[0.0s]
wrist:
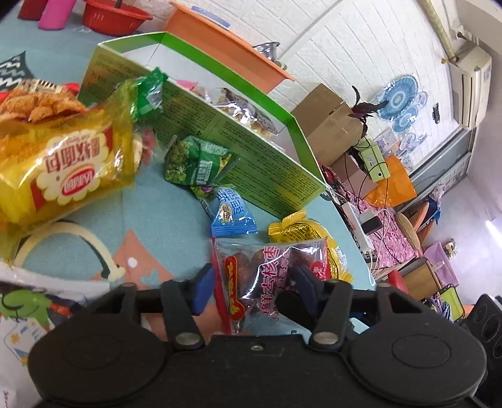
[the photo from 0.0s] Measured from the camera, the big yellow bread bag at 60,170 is 6.9 cm away.
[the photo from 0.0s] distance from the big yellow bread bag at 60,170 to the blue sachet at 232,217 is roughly 13.5 cm
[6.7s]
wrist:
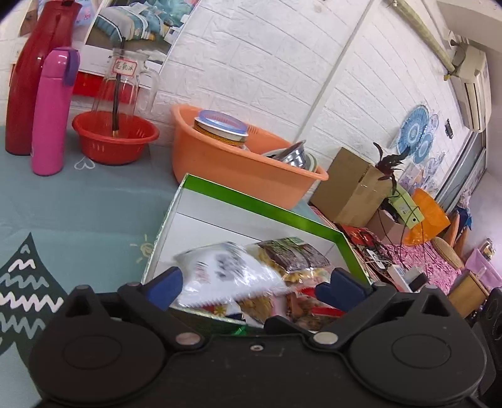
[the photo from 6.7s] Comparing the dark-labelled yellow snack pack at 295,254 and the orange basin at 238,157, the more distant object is the orange basin.
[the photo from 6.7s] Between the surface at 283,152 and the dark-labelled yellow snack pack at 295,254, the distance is 22.0 cm.
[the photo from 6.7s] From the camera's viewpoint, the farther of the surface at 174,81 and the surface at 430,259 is the surface at 430,259.
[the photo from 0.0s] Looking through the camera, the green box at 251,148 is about 20.7 cm away.
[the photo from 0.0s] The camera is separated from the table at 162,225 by 16.2 cm.
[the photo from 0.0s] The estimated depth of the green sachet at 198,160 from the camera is 18.1 cm.
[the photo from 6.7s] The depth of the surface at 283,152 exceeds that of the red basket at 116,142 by 11.5 cm.
